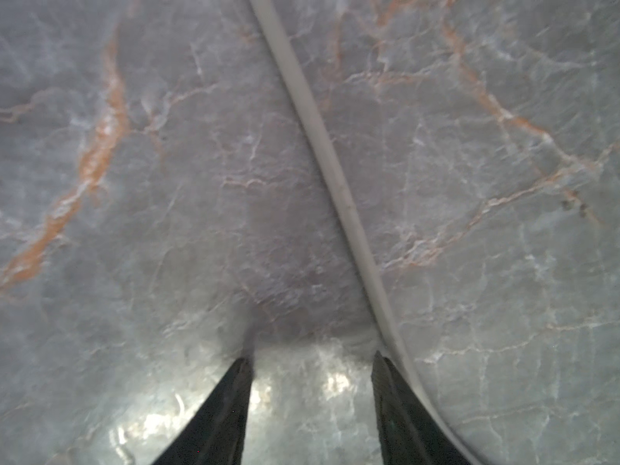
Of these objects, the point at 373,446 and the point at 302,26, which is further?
the point at 373,446

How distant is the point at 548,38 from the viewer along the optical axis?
0.084 m

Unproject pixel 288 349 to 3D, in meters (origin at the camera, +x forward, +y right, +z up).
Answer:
(0.098, -0.008, -0.040)

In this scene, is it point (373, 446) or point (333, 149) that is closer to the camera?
point (333, 149)

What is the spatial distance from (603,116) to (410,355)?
0.350 feet

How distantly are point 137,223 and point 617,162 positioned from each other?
17.1cm

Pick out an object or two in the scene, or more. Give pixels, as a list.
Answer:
- pale grey round cable [338, 181]

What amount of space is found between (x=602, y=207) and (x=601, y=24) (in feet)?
0.196

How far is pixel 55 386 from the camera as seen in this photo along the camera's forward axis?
94 millimetres

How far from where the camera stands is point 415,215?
92mm

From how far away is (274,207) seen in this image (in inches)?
3.44

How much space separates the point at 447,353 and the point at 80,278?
135 mm

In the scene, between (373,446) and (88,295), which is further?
(373,446)

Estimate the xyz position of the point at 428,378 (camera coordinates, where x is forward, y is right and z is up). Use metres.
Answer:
(0.106, 0.048, -0.054)

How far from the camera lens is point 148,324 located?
3.62 inches

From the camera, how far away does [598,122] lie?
91mm

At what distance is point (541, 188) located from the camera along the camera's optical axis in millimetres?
94

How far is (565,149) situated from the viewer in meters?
0.092
